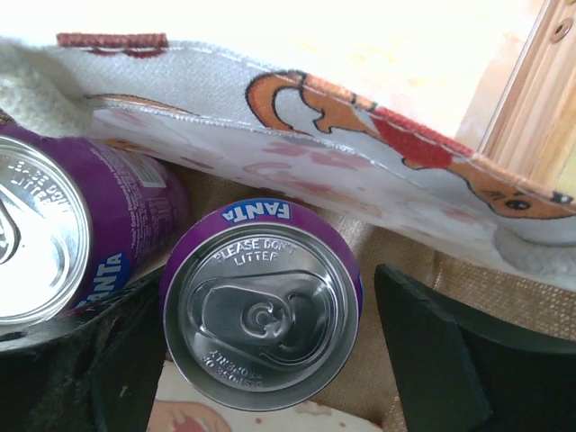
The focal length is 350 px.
1. How far does point [2, 230] lie from the point of view of this shot in inches? Answer in JSON.
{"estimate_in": 3.5}
2. How far does the upright purple Fanta can at [262, 315] lie from the point of view of this shot in inches? Answer in JSON.
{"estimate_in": 3.8}
3. How far does point [373, 53] lie from the point of view of this shot in inches? Answer in JSON.
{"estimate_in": 8.1}
4. How far does point [229, 354] lie from the point of view of this shot in inches? Answer in JSON.
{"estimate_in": 3.8}
5. How far does point [501, 400] lie from the point of view of this shot in inches? Answer in JSON.
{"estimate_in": 2.6}
6. How far does point [573, 188] lie from the point of view of this shot in inches? Answer in JSON.
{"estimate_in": 8.5}
7. the depth at point [56, 295] in inches? Answer in JSON.
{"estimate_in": 3.6}
8. Any idea how far the upright purple Fanta can at [262, 315] is from point [2, 230] in inches? Answer in JSON.
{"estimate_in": 2.8}
